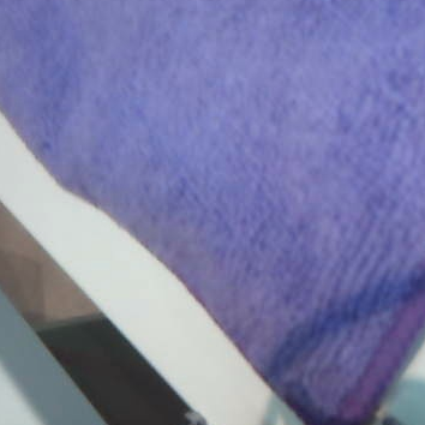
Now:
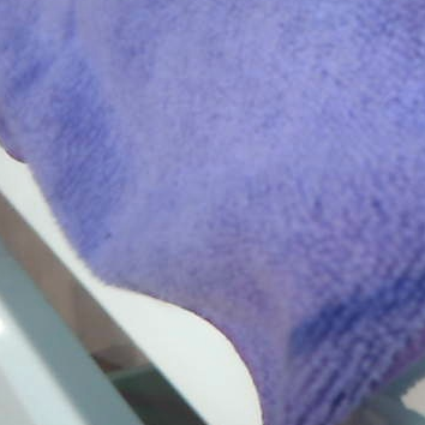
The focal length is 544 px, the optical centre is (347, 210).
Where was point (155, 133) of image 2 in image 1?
[106, 31]
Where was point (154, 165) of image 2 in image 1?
[103, 65]
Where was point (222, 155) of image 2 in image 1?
[183, 52]
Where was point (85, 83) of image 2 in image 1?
out of view
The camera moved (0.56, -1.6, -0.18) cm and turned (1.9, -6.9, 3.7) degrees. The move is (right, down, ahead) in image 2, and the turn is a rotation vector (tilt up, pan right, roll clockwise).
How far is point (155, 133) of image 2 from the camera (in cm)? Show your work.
Same point in image 1: (106, 31)
Lens distortion: small
With the camera's turn undone = (106, 31) rotated by (-1.9, 6.9, -3.7) degrees = (173, 71)
Parallax in y = 71 − 133 = -62 px
Pixels from centre = 71 − 210 = -139 px
Depth = (focal length × move down − pixels from centre × move ahead) ÷ parallax = (544 × (-1.6) − (-139) × (-0.18)) ÷ (-62) = (-870.4 − 25.02) ÷ (-62) = -895.42 ÷ (-62) = 14.4 cm
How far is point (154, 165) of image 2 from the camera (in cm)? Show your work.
Same point in image 1: (103, 65)
Lens distortion: small
With the camera's turn undone = (103, 65) rotated by (-1.9, 6.9, -3.7) degrees = (172, 103)
Parallax in y = 103 − 165 = -62 px
Pixels from centre = 103 − 210 = -107 px
Depth = (focal length × move down − pixels from centre × move ahead) ÷ parallax = (544 × (-1.6) − (-107) × (-0.18)) ÷ (-62) = (-870.4 − 19.26) ÷ (-62) = -889.66 ÷ (-62) = 14.3 cm
